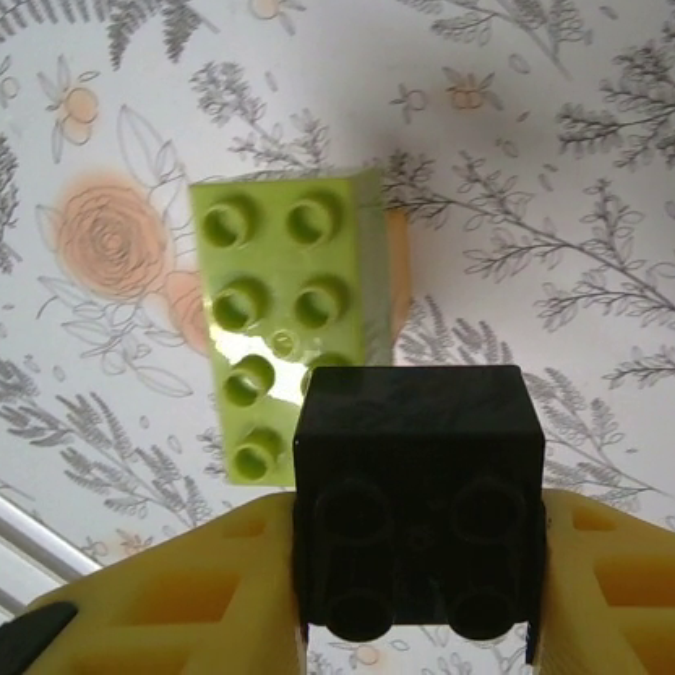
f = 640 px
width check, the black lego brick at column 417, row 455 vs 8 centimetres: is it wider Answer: No
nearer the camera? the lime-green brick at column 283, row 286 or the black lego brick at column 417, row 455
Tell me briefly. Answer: Going with the black lego brick.
